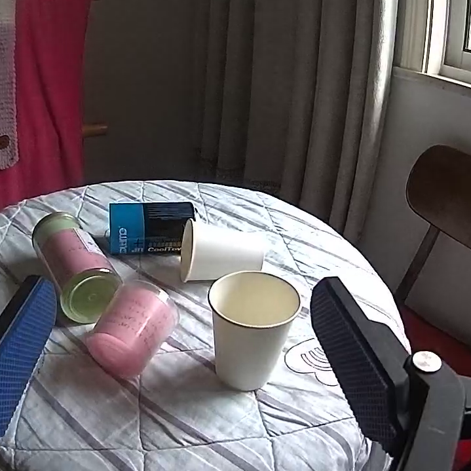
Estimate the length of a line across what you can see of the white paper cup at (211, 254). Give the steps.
Physical span ≈ 9.4 cm
Endpoints: (180, 250), (262, 262)
Apparent span = sqrt((262 - 180)^2 + (262 - 250)^2) = 83 px
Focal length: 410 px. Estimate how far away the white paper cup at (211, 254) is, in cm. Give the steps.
Depth = focal length * physical span / apparent span = 410 * 9.4 / 83 = 46.4 cm
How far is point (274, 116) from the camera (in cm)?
123.1
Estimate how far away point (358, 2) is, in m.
0.828
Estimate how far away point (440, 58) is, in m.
0.859
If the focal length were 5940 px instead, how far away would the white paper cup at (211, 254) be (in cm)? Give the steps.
Depth = focal length * physical span / apparent span = 5940 * 9.4 / 83 = 672.7 cm
